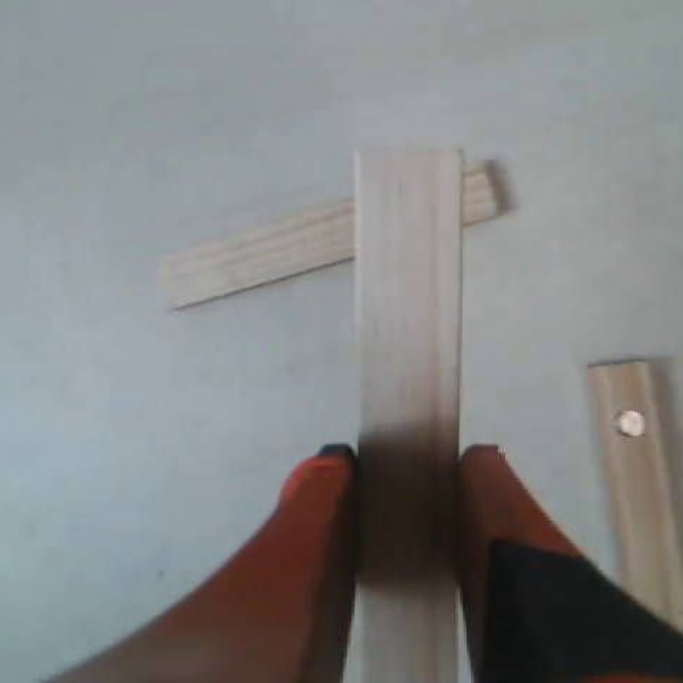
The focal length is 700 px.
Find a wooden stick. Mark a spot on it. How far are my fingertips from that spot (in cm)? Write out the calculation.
Where the fingertips would meet: at (412, 496), depth ≈ 12.0 cm
Wooden stick: at (407, 191), depth ≈ 10.4 cm
Forward = object depth - fingertip depth = 10.4 - 12.0 = -1.6 cm
Right of the fingertips ≈ -0.1 cm
Down from the fingertips ≈ -5.0 cm
Straight-line distance = √(forward² + right² + down²) = √((-1.6)² + (-0.1)² + (-5.0)²) = 5.3 cm
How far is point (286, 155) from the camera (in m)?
0.22
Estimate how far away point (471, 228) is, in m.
0.21
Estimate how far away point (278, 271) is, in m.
0.21
